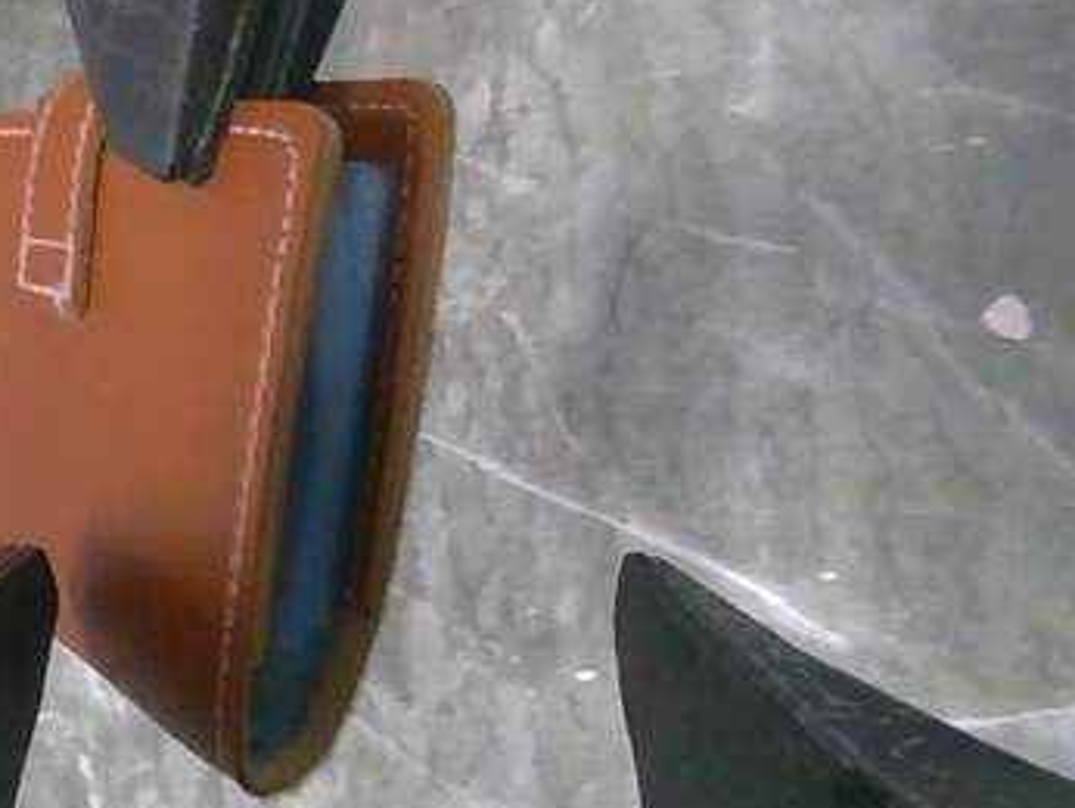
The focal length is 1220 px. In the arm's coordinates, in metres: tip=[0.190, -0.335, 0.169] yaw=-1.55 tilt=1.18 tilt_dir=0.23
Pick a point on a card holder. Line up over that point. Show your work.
Card holder: at (169, 436)
Spot straight below the gripper: (389, 593)
Gap right in the picture ≈ -0.015 m
Gap up in the picture ≈ 0.015 m
Picture right, in the arm's axes = (cos(yaw), sin(yaw)) = (cos(-1.55), sin(-1.55)) = (0.021, -1.000)
Picture up, in the arm's axes = (-sin(yaw), cos(yaw)) = (1.000, 0.021)
Move = gap right * picture right + gap up * picture up = -0.015 * (0.021, -1.000) + 0.015 * (1.000, 0.021) = (0.015, 0.015) m
Target = tip + move = (0.190, -0.335) + (0.015, 0.015) = (0.205, -0.320) m
Distance to move = sqrt(0.015^2 + 0.015^2) = 0.021 m
Already lined up (within 0.02 m)? 0.021 >= 0.02, so no
